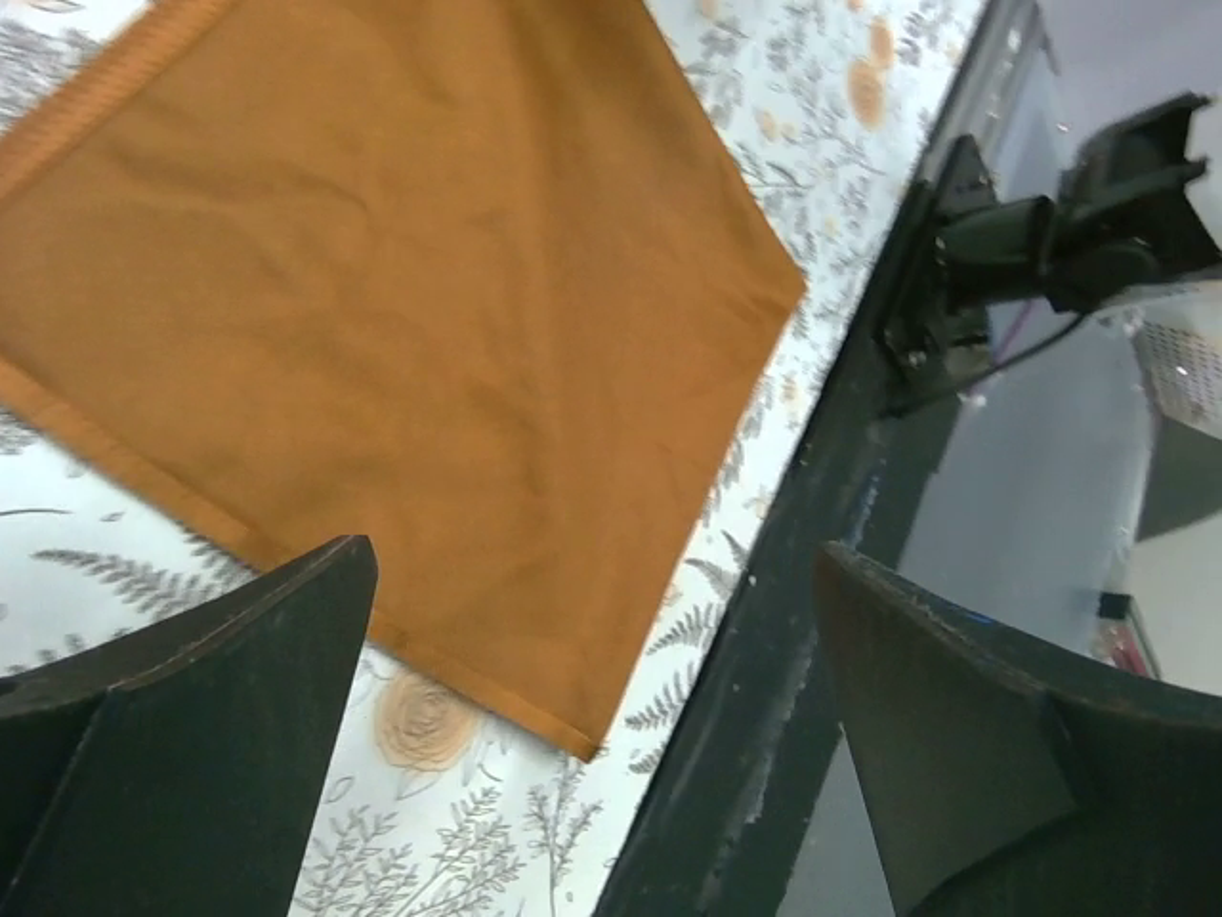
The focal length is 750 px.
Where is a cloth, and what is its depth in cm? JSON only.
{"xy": [430, 277], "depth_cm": 24.1}
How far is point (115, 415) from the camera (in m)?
0.18
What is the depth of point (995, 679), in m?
0.08
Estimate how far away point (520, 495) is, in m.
0.26
